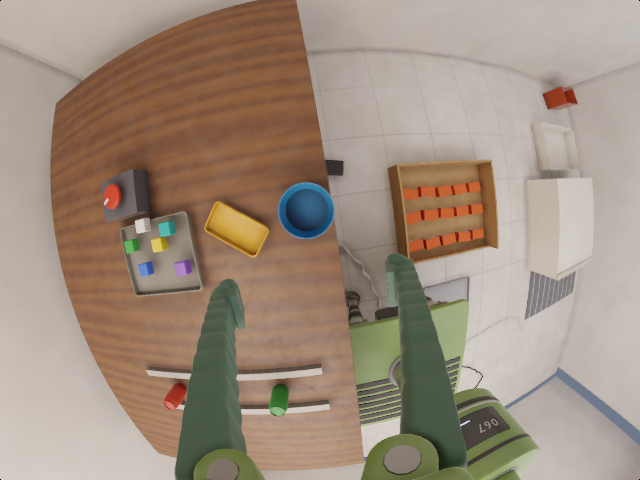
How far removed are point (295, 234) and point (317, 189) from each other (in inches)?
3.81

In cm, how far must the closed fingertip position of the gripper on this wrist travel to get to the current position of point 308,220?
26.9

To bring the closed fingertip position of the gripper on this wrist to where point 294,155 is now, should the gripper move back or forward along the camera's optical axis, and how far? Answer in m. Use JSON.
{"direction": "forward", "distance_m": 0.243}

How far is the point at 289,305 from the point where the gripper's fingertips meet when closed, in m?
0.312

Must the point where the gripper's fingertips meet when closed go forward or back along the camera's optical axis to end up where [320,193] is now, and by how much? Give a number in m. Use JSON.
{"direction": "forward", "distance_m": 0.247}

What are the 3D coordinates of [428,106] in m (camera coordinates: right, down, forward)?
(0.641, -0.788, 1.170)

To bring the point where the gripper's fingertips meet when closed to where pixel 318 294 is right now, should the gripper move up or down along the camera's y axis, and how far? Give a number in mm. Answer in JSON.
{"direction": "down", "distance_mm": 74}

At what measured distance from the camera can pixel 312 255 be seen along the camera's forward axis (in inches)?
19.82

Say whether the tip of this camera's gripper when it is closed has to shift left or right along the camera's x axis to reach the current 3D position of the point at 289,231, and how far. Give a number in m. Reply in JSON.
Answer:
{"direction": "left", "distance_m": 0.048}

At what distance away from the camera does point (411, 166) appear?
1.125m

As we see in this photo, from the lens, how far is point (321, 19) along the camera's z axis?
31.79 inches

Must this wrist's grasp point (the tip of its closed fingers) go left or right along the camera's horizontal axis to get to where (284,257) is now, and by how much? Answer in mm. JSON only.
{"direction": "left", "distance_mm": 68}

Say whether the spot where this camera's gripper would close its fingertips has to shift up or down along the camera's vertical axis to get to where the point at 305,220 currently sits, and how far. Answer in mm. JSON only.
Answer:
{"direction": "up", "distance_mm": 84}

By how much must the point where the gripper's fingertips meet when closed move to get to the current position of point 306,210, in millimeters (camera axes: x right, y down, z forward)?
(-20, -104, 251)

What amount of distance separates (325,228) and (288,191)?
0.095m

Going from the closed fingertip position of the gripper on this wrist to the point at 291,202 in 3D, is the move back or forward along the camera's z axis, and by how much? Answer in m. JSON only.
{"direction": "forward", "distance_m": 0.248}

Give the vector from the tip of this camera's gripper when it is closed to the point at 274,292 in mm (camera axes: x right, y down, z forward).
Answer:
(-93, 70, 283)

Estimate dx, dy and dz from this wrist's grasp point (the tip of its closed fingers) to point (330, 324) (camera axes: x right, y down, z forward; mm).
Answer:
(31, 149, 299)

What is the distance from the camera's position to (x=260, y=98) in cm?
45.0

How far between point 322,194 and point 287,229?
0.103 m
